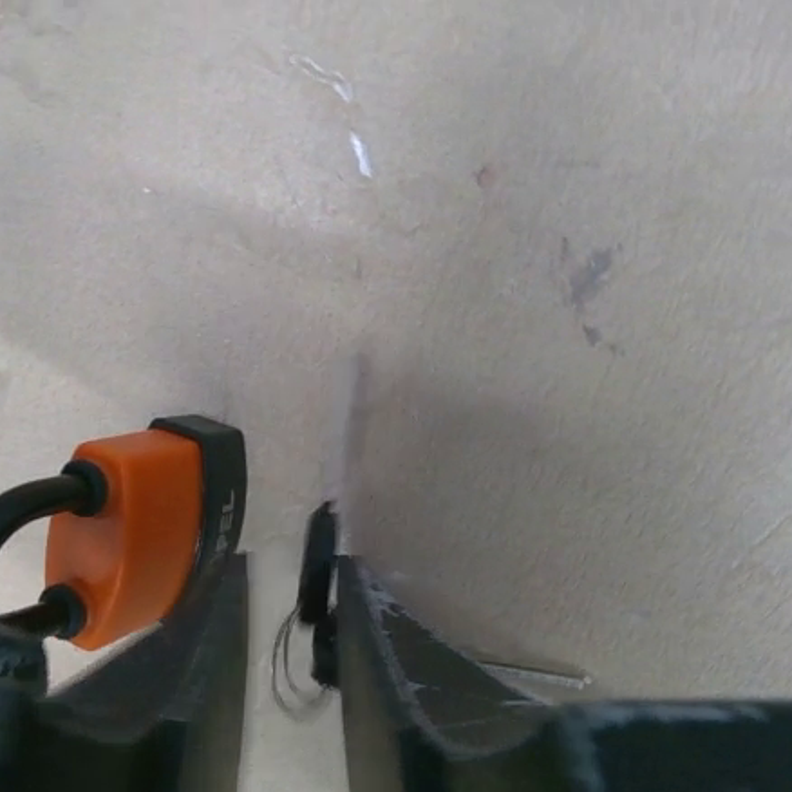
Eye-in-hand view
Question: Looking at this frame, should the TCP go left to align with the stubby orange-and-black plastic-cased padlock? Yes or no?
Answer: yes

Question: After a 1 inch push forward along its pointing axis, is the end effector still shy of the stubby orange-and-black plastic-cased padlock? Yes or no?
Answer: no

